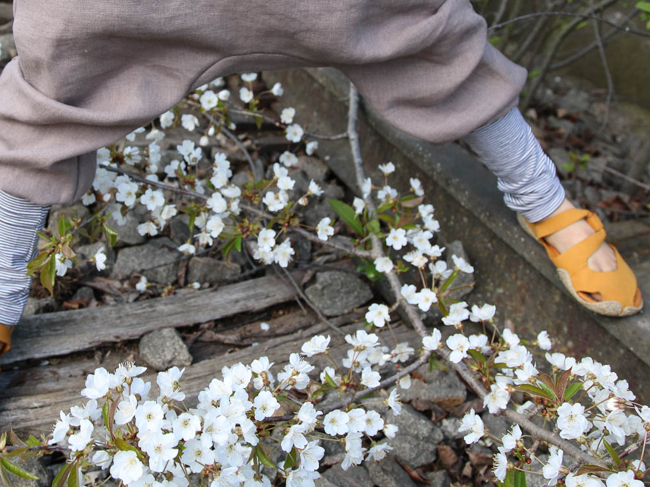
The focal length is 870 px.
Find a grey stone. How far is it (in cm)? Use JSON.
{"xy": [148, 262], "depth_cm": 81.7}
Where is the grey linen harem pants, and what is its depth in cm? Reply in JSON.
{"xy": [223, 8], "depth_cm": 58.6}
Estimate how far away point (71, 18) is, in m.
0.562
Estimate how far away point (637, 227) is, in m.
0.955
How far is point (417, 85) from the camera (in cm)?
64.6
